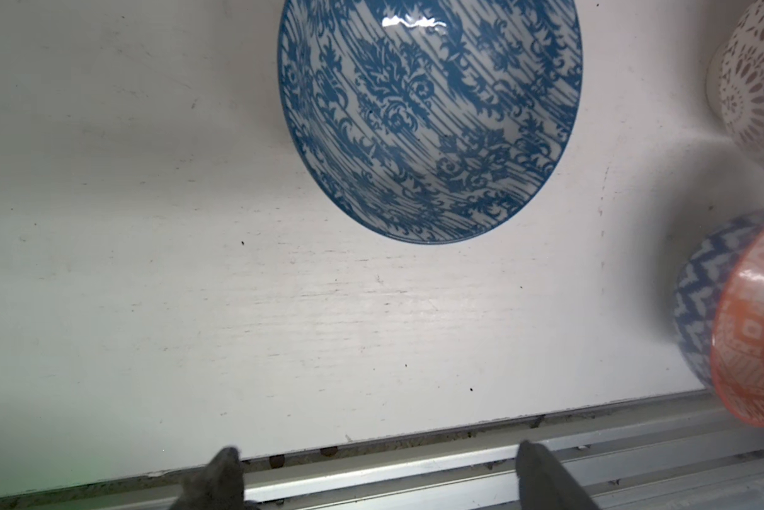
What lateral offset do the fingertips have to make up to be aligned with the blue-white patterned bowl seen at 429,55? Something like 2.0 centimeters right.
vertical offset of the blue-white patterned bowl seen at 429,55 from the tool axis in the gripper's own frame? You'd move 6.5 centimeters up.
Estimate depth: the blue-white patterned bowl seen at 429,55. 19.8 centimeters, roughly.
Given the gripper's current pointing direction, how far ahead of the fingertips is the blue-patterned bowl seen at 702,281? Approx. 12.5 centimeters.
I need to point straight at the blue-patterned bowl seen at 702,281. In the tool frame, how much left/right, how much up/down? Move 16.8 centimeters right and 3.8 centimeters down.
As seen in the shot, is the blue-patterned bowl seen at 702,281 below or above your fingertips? In the shot, the blue-patterned bowl seen at 702,281 is above the fingertips.
